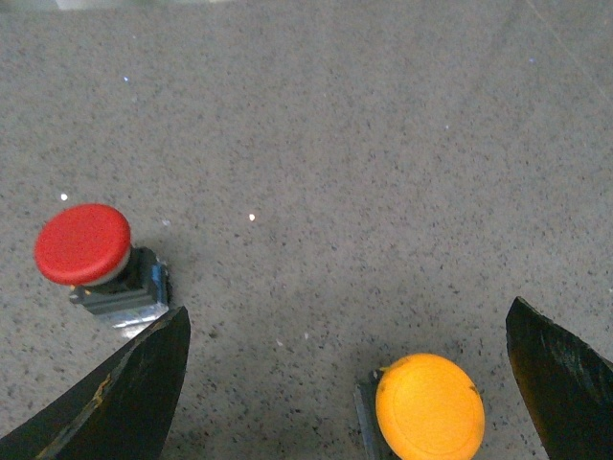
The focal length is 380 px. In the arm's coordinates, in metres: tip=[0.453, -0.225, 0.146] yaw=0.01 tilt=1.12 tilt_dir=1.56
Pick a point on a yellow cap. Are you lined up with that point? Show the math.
Yellow cap: pixel (428, 407)
Spot straight below the gripper: (311, 396)
Gap right in the picture: about 0.031 m
Gap up in the picture: about -0.019 m
Picture right, in the arm's axes = (cos(yaw), sin(yaw)) = (cos(0.01), sin(0.01)) = (1.000, 0.010)
Picture up, in the arm's axes = (-sin(yaw), cos(yaw)) = (-0.010, 1.000)
Move = gap right * picture right + gap up * picture up = 0.031 * (1.000, 0.010) + (-0.019) * (-0.010, 1.000) = (0.031, -0.019) m
Goal = tip + move = (0.453, -0.225) + (0.031, -0.019) = (0.484, -0.244) m
Length of the move = sqrt(0.031^2 + (-0.019)^2) = 0.036 m
Lined up (within 0.02 m)? 0.036 >= 0.02, so no
